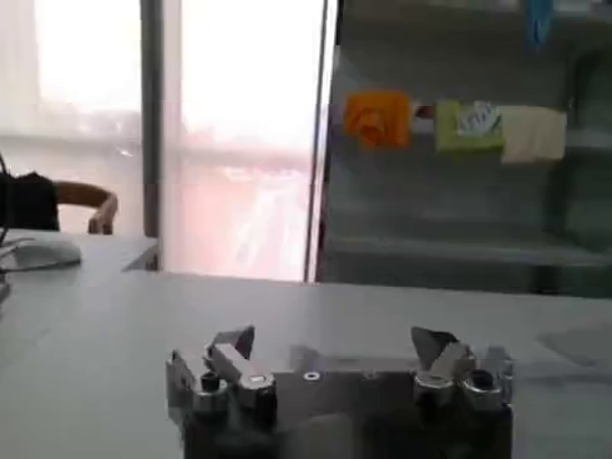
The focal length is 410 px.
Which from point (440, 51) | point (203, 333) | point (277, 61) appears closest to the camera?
point (203, 333)

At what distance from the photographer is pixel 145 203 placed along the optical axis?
1803 millimetres

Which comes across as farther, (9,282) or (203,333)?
(9,282)

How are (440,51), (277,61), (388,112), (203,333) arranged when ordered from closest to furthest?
1. (203,333)
2. (388,112)
3. (440,51)
4. (277,61)

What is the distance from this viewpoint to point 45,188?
1.58 metres

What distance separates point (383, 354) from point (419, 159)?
119.5 centimetres

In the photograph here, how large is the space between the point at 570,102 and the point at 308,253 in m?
1.13

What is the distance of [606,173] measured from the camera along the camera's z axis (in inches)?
55.22

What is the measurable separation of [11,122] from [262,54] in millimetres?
1110

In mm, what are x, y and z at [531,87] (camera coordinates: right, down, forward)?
(848, -532, 1536)

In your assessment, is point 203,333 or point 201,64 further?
point 201,64

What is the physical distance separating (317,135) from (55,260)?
1.14m

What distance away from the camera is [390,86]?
152.5 centimetres

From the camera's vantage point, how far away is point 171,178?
5.887ft

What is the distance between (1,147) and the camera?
1771mm

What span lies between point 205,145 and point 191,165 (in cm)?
10.6

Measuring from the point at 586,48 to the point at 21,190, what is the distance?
82.14 inches

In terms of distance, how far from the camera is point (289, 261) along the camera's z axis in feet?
6.06

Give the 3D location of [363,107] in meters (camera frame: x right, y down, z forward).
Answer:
(0.158, -0.336, 1.140)

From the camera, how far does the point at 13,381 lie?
0.38 meters

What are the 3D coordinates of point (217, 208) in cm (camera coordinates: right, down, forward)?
(-38.8, -9.0, 181.1)

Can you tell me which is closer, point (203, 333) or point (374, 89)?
point (203, 333)

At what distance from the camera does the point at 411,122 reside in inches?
46.10
